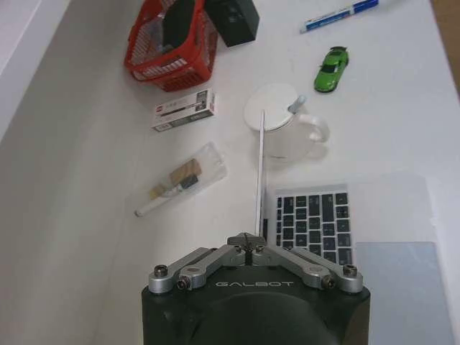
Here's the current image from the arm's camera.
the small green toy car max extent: 8.6 cm.
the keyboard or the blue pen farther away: The blue pen.
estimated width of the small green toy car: 3.7 cm.
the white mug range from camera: 38.3 cm.
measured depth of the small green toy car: 46.8 cm.
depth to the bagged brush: 52.8 cm.
